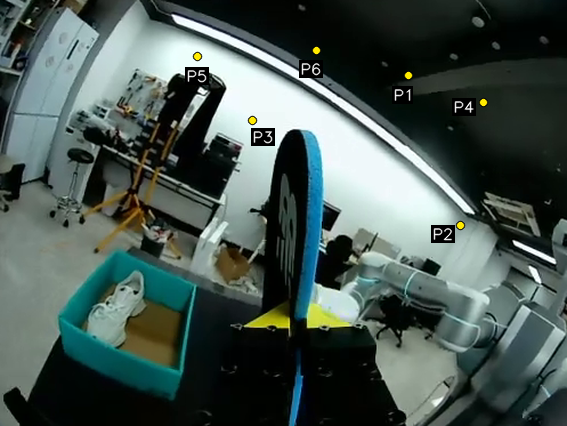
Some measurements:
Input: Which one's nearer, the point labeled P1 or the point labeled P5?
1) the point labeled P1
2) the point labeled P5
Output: 1
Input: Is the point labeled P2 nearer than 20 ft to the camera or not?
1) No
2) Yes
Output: 2
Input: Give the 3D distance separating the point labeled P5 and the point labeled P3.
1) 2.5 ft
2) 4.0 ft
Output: 2
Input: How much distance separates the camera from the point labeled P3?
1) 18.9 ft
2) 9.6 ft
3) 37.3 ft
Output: 2
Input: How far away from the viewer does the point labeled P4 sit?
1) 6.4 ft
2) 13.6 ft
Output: 1
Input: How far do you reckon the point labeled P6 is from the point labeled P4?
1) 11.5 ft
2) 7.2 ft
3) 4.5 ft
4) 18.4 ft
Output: 2
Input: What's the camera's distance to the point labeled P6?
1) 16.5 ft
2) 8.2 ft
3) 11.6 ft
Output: 2
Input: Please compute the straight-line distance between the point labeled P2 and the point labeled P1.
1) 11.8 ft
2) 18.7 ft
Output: 1
